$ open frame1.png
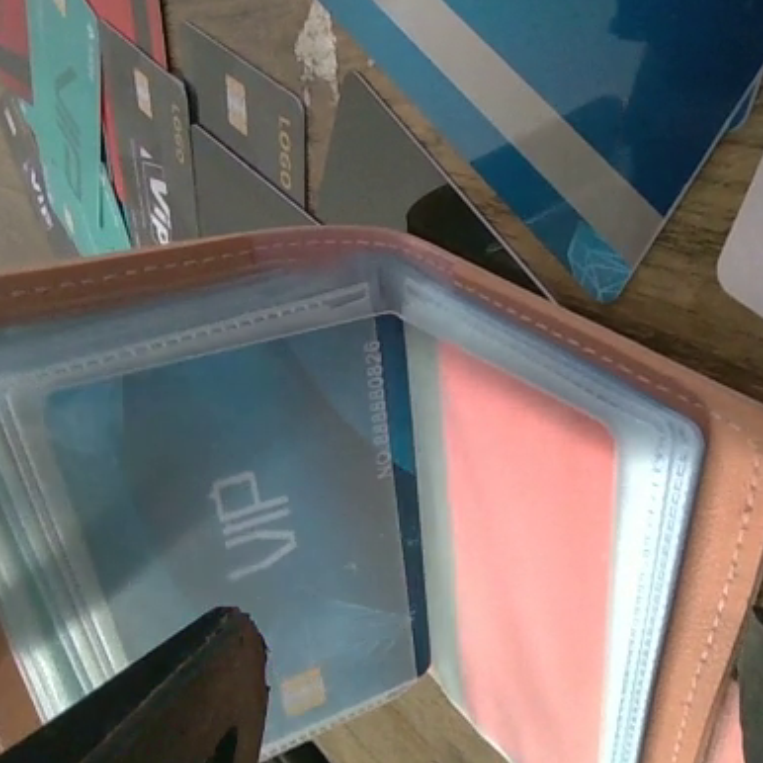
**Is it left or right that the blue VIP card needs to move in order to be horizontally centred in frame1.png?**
left

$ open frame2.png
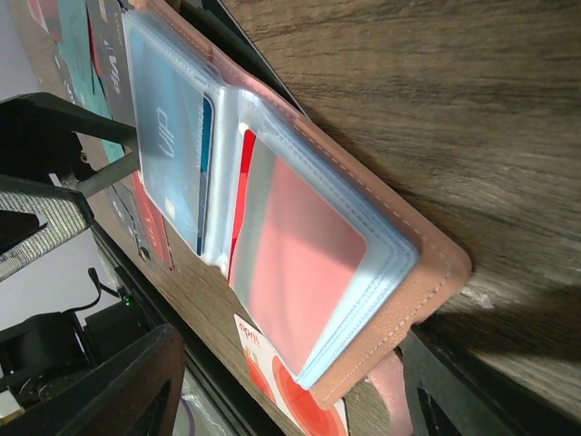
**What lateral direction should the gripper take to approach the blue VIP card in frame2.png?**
left

